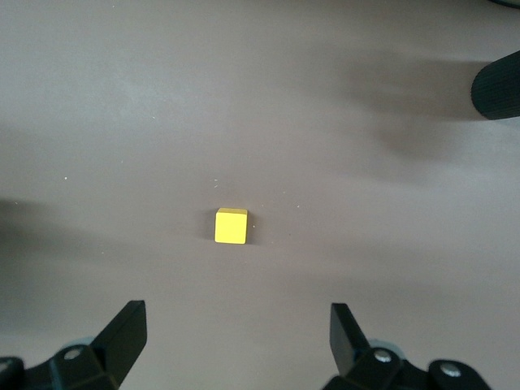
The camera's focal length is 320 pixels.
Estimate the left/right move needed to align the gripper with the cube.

Around 1.3 in left.

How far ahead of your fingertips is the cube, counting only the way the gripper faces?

13.5 in ahead.

